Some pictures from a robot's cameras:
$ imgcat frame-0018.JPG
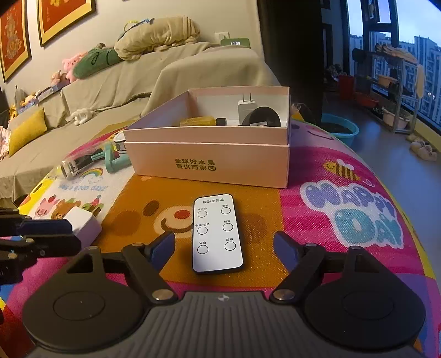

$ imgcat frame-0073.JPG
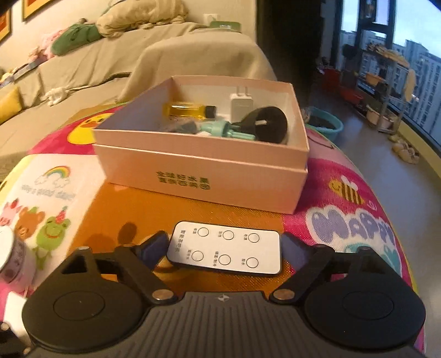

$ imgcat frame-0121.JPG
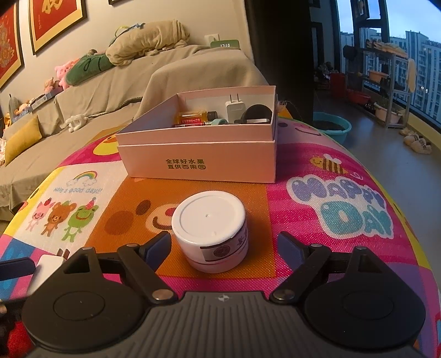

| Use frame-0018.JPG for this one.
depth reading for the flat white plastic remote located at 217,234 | 17.0 centimetres |
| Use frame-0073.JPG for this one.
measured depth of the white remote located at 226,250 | 13.1 centimetres |
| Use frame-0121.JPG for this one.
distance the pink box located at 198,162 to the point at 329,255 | 17.5 centimetres |
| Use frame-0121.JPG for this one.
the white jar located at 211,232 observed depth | 13.3 centimetres |
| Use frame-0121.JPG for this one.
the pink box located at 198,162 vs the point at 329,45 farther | the point at 329,45 |
